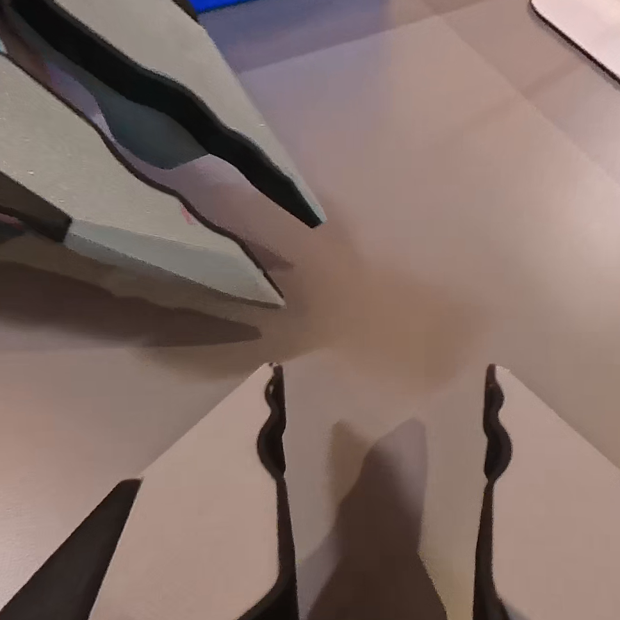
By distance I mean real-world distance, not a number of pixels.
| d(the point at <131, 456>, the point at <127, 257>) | 63 millimeters |
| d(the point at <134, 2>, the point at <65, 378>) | 112 millimeters |
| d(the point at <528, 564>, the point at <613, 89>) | 323 millimeters |
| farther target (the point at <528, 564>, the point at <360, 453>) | The point at <360, 453> |
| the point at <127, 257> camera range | 156 millimeters |
